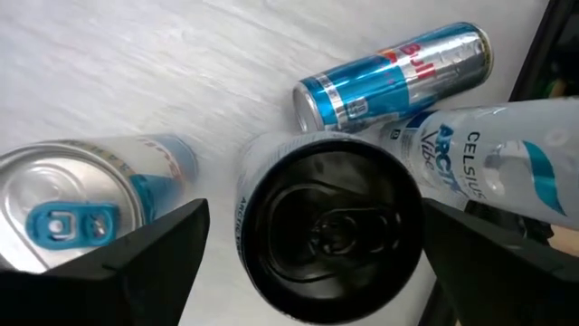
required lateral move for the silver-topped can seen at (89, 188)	left
